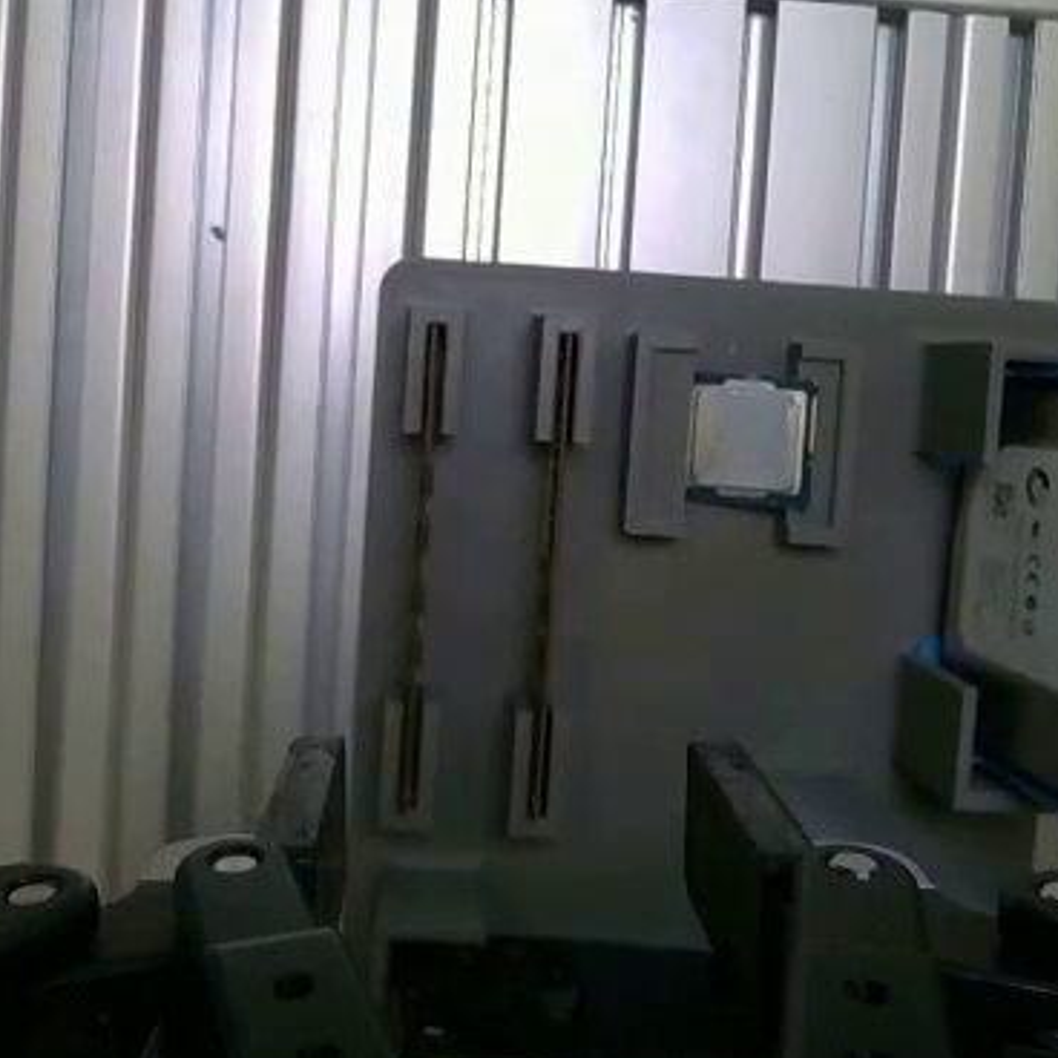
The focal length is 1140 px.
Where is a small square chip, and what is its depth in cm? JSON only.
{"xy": [757, 438], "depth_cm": 32.2}
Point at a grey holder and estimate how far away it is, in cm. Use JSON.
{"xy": [622, 668], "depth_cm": 33.1}
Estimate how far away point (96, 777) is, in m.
0.336
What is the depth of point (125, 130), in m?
0.329
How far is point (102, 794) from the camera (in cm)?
33.6
